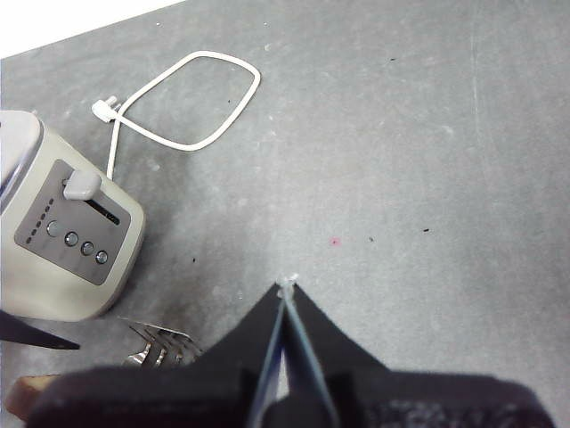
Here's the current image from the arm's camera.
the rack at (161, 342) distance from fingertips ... 317 mm
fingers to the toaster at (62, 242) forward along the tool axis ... 208 mm
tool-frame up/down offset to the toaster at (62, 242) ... 81 mm down
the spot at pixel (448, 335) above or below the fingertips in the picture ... below
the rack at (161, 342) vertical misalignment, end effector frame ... 195 mm down
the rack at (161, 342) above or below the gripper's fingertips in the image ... below
